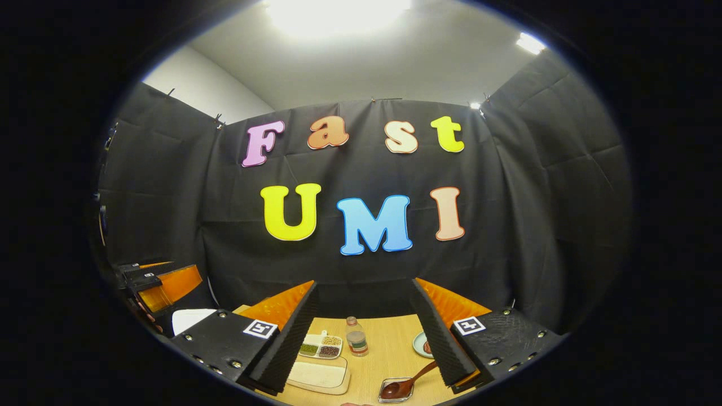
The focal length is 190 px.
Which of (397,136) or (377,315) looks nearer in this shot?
(377,315)

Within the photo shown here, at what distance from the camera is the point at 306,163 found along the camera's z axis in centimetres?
86.8

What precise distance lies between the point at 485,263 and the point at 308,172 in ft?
3.521

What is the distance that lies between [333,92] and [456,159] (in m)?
2.112

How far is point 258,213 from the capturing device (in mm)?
815

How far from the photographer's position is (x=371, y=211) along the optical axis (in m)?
0.830

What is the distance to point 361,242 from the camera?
2.646 feet

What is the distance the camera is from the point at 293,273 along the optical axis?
2.524 feet

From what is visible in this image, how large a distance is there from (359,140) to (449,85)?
2.029m

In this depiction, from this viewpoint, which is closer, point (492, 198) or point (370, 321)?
point (370, 321)

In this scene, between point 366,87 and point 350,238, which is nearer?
point 350,238

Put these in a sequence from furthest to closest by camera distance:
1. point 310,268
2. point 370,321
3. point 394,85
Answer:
point 394,85
point 310,268
point 370,321

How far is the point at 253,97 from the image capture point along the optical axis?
1704 millimetres

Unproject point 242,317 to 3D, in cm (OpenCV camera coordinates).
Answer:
(-6.5, 6.8, 6.4)

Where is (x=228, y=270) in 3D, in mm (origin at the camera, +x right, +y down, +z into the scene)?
(-762, 416, 757)

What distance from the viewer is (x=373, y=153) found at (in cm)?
89.1

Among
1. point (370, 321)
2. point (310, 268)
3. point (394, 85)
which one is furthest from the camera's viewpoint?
point (394, 85)

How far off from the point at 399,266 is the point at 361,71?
7.819 ft

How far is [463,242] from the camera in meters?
0.792

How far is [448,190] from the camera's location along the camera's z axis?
0.847 metres

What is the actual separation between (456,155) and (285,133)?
3.274ft

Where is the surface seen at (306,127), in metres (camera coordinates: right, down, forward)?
(-0.325, -0.514, 0.915)

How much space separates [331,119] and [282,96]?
1.851 m
